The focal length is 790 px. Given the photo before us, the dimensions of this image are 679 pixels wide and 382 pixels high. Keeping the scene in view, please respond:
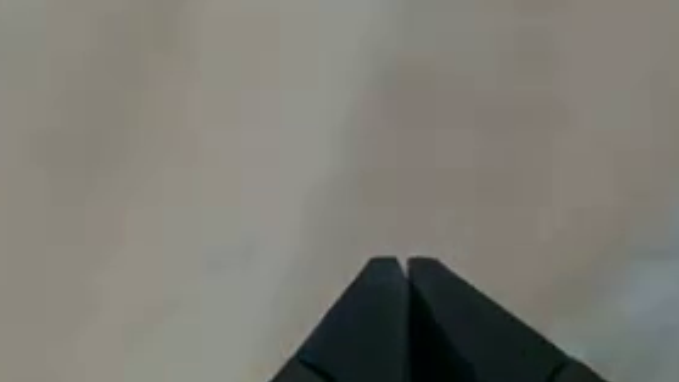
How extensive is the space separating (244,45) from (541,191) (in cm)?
8.1

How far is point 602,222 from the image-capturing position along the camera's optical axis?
0.585 feet

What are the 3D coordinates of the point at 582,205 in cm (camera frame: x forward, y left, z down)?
(18.0, -5.5, 0.3)

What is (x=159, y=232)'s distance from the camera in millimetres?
185

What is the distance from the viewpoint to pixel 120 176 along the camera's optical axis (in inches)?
7.49

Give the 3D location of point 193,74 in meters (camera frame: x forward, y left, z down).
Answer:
(0.197, 0.037, -0.030)

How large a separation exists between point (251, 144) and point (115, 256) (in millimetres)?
41

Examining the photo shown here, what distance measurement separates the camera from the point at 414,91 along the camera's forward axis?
0.19 metres

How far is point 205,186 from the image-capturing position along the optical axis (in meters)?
0.19

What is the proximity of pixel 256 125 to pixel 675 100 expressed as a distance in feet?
0.33

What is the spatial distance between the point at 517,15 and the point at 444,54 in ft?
0.07

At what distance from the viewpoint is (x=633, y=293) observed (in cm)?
17.3

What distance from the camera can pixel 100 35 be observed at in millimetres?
203

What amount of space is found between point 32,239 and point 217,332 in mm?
51

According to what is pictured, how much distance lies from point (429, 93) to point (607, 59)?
0.143 ft

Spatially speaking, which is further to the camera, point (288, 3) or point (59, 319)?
point (288, 3)

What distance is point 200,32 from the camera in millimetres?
201

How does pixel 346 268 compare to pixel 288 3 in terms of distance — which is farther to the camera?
pixel 288 3

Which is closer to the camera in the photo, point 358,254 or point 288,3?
point 358,254

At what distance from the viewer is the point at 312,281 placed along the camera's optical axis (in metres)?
0.18

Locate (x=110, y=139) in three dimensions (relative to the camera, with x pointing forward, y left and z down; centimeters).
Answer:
(19.3, 5.7, -1.3)
